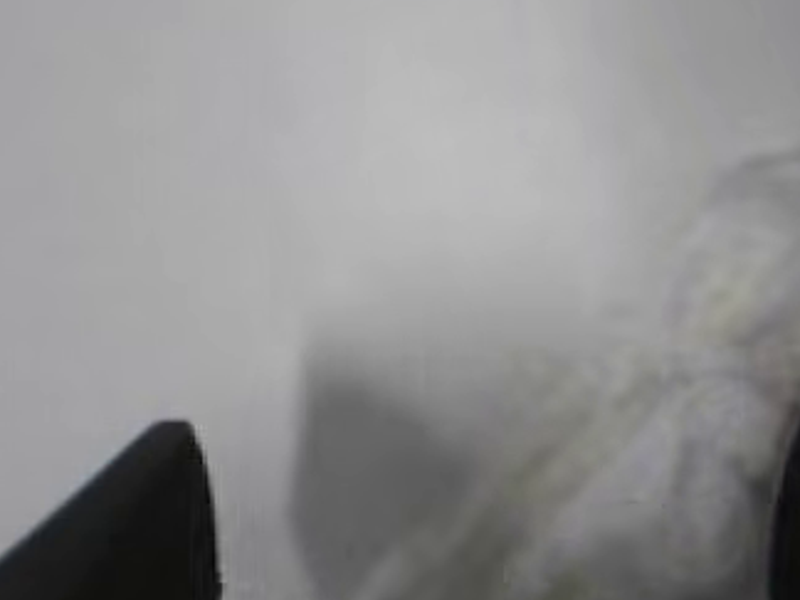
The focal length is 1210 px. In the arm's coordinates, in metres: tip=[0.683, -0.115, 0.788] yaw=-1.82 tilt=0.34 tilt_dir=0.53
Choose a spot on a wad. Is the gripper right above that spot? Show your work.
Wad: at (702, 453)
Going straight down, the gripper lands at: (510, 493)
Error right in the picture ≈ 0.019 m
Error up in the picture ≈ 0.007 m
Picture right, in the arm's axes = (cos(yaw), sin(yaw)) = (cos(-1.82), sin(-1.82)) = (-0.247, -0.969)
Picture up, in the arm's axes = (-sin(yaw), cos(yaw)) = (0.969, -0.247)
Move = error right · picture right + error up · picture up = 0.019 · (-0.247, -0.969) + 0.007 · (0.969, -0.247) = (0.002, -0.020) m
New position = tip + move = (0.683, -0.115) + (0.002, -0.020) = (0.685, -0.135) m
Length of the move = √(0.002² + (-0.020)²) = 0.02010 m
Lined up (within 0.02 m)? 0.02010 ≥ 0.02, so no
